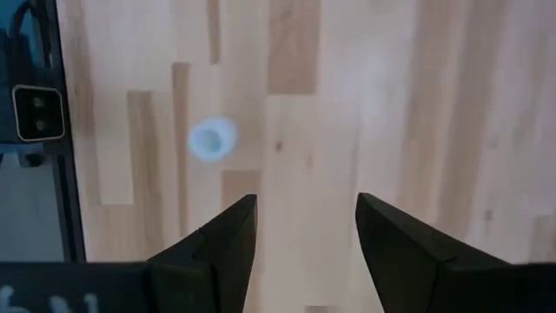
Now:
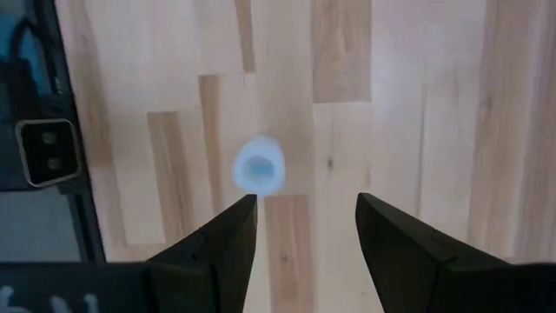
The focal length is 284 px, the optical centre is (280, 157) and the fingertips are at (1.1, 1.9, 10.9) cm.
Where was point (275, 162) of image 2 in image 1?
[225, 136]
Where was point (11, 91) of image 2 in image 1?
[10, 59]
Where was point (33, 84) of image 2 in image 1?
[29, 56]
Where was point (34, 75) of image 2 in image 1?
[31, 49]
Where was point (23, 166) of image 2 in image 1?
[16, 123]
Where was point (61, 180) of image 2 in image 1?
[47, 139]
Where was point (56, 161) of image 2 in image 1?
[44, 123]
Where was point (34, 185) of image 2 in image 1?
[23, 140]
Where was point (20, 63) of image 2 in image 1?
[19, 37]
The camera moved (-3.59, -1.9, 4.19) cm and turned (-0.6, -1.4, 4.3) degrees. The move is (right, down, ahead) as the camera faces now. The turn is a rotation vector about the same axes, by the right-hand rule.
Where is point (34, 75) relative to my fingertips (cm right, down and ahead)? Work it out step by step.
In image 1: (31, 49)
Lens distortion: small
Corrected for the turn = (31, 49) rotated by (0.6, 1.4, -4.3) degrees = (35, 66)
Parallax in y = 66 - 75 = -9 px, too small to triangulate
Depth by eye ~ 20.7 cm
Right of the camera ~ -18.3 cm
Down from the camera ~ -6.1 cm
From the fingertips = (right, down, depth) - fingertips = (-18.3, -6.1, 20.7) - (1.1, 1.9, 10.9) = (-19.4, -8.0, 9.8) cm
Between the fingers? no
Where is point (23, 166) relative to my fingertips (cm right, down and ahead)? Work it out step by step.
In image 1: (16, 123)
Lens distortion: small
Corrected for the turn = (16, 123) rotated by (0.6, 1.4, -4.3) degrees = (27, 140)
Parallax in y = 140 - 166 = -26 px
Pixels from centre = 140 - 157 = -17 px
Depth = (focal length * move down - pixels from centre * move ahead) / parallax = (284 * (-1.9) - (-17) * 4.19) / (-26) = (-539.6 - (-71.23)) / (-26) = -468.37 / (-26) = 18.0 cm
Right of the camera ~ -16.6 cm
Down from the camera ~ 0.6 cm
From the fingertips = (right, down, depth) - fingertips = (-16.6, 0.6, 18.0) - (1.1, 1.9, 10.9) = (-17.7, -1.3, 7.1) cm
Between the fingers? no
